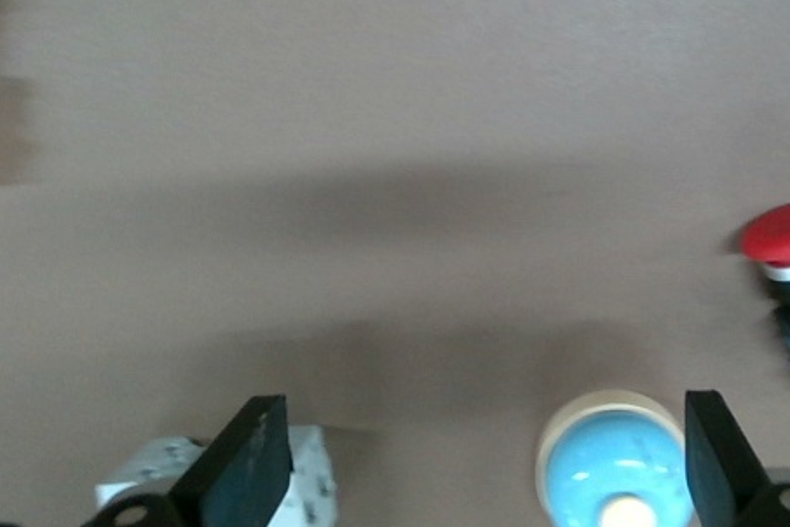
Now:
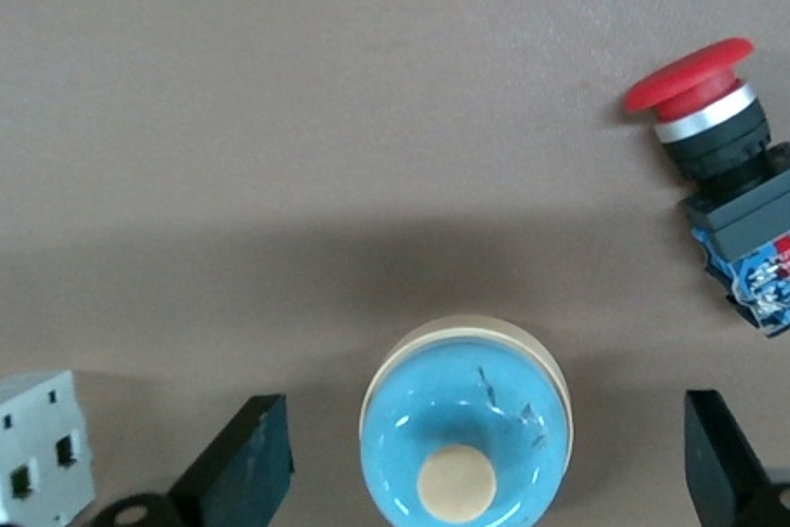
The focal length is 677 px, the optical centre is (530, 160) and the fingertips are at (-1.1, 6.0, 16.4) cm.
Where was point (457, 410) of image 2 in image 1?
[623, 469]
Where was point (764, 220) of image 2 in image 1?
out of view
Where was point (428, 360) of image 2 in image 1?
[595, 430]
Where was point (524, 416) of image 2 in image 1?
[669, 472]
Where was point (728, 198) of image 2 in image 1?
out of view
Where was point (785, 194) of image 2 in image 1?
out of view
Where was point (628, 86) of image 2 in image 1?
[738, 227]
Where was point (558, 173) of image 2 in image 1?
[682, 287]
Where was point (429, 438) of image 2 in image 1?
[602, 489]
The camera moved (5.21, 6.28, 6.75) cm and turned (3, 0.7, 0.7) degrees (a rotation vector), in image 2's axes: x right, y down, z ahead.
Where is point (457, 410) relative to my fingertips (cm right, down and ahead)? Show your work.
Same point in image 1: (623, 469)
Lens distortion: small
With the camera's turn undone = (623, 469) rotated by (-3, -0.7, -0.7) degrees = (621, 511)
Disparity in x = 621 - 457 = 164 px
Pixels from centre = 621 - 530 = 91 px
Depth = (focal length * move right - pixels from centre * move ahead) / disparity = (677 * 5.21 - 91 * 6.75) / 164 = (3527.17 - 614.25) / 164 = 2912.92 / 164 = 17.8 cm
Right of the camera = (x - centre x) * depth / focal length = (457 - 530) * 17.8 / 677 = -1.9 cm
Down from the camera = (y - centre y) * depth / focal length = (410 - 160) * 17.8 / 677 = 6.6 cm
From the fingertips = (right, down, depth) - fingertips = (-1.9, 6.6, 17.8) - (-1.1, 6.0, 16.4) = (-0.8, 0.6, 1.4) cm
Between the fingers? maybe
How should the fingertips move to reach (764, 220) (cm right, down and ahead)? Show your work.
Same point in image 1: out of view, so can't triangulate
Estimated depth ~ 18.0 cm
Right of the camera = (x - centre x) * depth / focal length = (764 - 530) * 18.0 / 677 = 6.2 cm
Down from the camera = (y - centre y) * depth / focal length = (220 - 160) * 18.0 / 677 = 1.6 cm
From the fingertips = (right, down, depth) - fingertips = (6.2, 1.6, 18.0) - (-1.1, 6.0, 16.4) = (7.3, -4.4, 1.6) cm
Between the fingers? no
